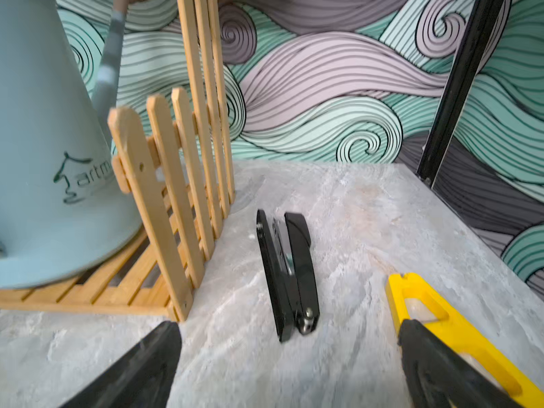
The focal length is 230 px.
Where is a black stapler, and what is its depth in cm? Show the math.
Pixel: (284, 242)
Endpoints: (280, 219), (303, 334)
Size in the image = sqrt((303 - 280)**2 + (334 - 219)**2) = 117 px
Physical size ~ 12.6 cm
Distance from the camera = focal length * physical size / size in the image = 230 * 12.6 / 117 = 24.8 cm
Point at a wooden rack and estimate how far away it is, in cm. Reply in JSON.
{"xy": [85, 293], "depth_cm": 20.1}
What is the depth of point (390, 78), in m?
0.457
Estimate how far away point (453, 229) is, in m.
0.326
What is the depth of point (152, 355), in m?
0.082
